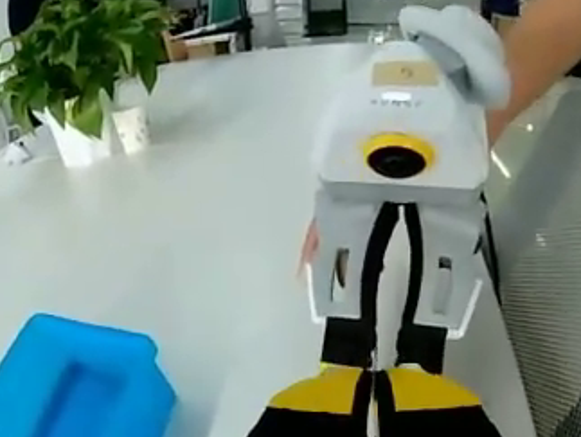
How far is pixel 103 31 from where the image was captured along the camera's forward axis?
49.2cm

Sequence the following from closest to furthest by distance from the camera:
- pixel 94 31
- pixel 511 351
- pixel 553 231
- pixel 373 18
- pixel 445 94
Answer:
1. pixel 445 94
2. pixel 511 351
3. pixel 553 231
4. pixel 94 31
5. pixel 373 18

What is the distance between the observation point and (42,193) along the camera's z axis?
1.832ft

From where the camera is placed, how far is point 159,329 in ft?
0.934

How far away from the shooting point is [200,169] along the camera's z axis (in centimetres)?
53.2

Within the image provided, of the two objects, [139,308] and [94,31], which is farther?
[94,31]

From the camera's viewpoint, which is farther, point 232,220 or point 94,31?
point 94,31

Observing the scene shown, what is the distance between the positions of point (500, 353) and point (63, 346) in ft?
1.024

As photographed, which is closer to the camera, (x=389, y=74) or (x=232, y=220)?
(x=389, y=74)

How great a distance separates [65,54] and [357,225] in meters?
0.510

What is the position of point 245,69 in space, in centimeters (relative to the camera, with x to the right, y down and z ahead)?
(-16.9, -50.2, 122.8)

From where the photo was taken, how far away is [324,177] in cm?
16.6

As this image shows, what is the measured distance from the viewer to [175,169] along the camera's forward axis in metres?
0.548

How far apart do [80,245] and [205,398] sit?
27.5cm

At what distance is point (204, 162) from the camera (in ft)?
1.818

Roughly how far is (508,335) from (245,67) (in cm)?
122.7

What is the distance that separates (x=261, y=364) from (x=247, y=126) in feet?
1.655

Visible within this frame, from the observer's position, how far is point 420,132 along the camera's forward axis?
0.123 m

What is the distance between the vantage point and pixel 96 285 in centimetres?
34.0

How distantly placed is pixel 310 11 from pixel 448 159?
5.951m

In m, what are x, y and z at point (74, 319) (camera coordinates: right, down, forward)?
(-0.203, 0.092, 0.302)

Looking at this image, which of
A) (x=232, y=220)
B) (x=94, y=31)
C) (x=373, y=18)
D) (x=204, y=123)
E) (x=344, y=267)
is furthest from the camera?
(x=373, y=18)

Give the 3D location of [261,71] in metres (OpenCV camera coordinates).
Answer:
(-0.106, -0.469, 1.160)
